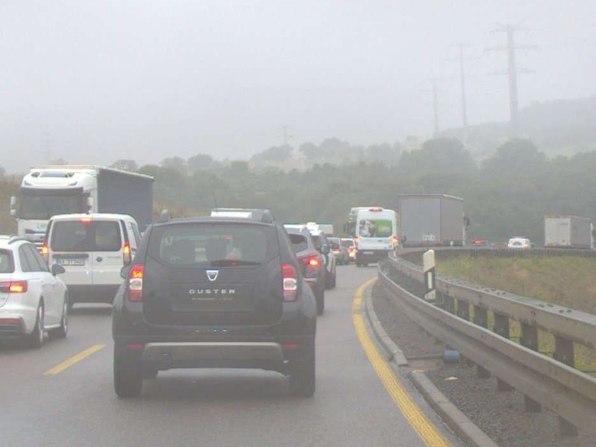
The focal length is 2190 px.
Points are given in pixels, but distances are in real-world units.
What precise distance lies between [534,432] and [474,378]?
6.15 meters

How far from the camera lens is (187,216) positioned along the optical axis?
18632 millimetres

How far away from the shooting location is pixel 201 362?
1860 cm

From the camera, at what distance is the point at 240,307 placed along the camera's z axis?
1856 cm

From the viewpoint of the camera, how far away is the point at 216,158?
18620 mm

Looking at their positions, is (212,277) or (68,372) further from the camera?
(68,372)

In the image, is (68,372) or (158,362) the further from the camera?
(68,372)

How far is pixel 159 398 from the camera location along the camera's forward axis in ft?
62.0

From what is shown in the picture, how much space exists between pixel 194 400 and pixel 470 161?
6816 mm

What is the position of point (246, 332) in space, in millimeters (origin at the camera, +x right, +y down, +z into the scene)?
(-435, 904, 18350)

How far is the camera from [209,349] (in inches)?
731

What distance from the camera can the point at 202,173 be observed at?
61.0 feet

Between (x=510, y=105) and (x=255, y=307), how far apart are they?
675cm

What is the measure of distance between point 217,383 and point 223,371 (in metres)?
0.13

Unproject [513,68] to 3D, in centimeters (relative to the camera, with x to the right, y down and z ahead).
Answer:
(239, -171, 2442)

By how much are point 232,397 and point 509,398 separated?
2407mm

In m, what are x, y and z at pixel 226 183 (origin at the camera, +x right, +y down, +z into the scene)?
(-0.61, -0.33, 18.57)

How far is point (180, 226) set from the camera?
18.7 metres

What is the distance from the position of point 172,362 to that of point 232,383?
21.7 inches

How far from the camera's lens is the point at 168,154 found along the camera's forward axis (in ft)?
61.3
